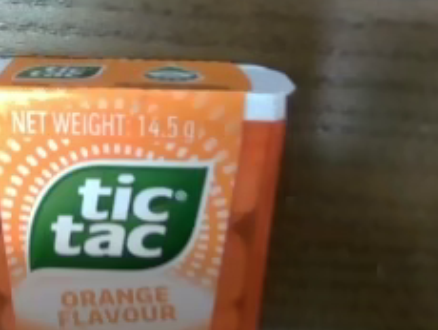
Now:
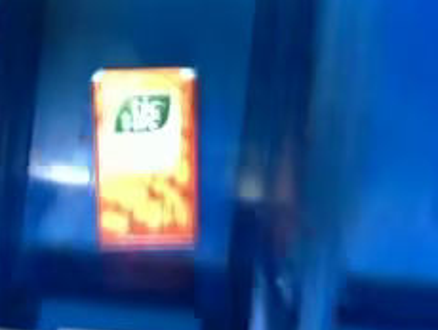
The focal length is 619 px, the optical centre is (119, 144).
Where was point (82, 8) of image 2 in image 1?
out of view
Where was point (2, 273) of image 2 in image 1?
out of view
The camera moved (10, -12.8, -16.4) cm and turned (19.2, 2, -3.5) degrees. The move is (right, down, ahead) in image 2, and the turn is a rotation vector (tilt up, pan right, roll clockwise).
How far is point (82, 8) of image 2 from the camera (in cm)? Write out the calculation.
Match in image 1: out of view, so can't triangulate
Depth by eye ≈ 24.2 cm
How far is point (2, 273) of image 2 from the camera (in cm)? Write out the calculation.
Match in image 1: out of view, so can't triangulate
Depth by eye ≈ 21.2 cm
